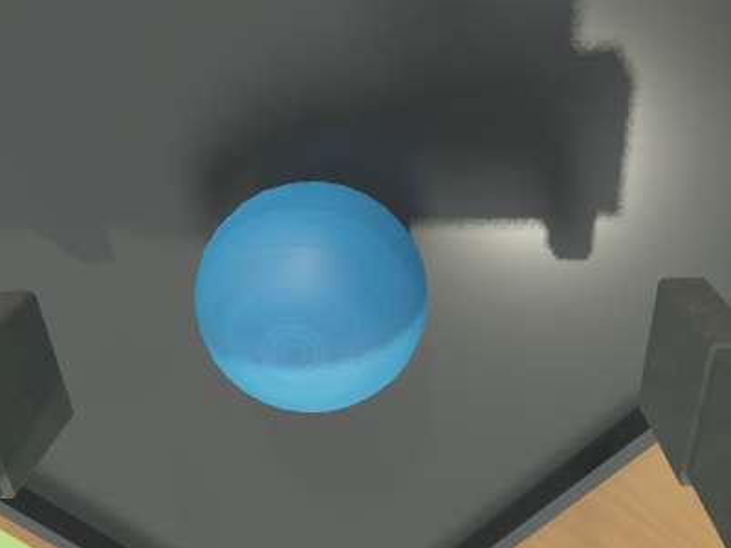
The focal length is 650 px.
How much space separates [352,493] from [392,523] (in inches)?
0.57

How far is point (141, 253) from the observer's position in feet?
0.48

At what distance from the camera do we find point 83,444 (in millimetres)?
170

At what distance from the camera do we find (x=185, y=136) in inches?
5.32

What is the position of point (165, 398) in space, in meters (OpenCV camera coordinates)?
(-0.049, 0.031, 0.162)

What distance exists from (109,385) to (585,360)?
0.12m

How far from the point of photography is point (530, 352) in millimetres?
148

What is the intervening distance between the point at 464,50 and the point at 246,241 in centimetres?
5.6

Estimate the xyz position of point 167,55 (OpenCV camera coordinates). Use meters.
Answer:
(-0.038, -0.042, 0.129)

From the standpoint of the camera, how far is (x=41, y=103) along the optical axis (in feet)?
0.44

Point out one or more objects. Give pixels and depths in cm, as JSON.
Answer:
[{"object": "tray", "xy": [414, 105], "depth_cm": 12.8}, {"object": "ball", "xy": [312, 295], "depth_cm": 10.2}]

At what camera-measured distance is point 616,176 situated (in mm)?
130

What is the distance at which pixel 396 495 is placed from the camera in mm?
168

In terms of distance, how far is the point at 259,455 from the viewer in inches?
6.56
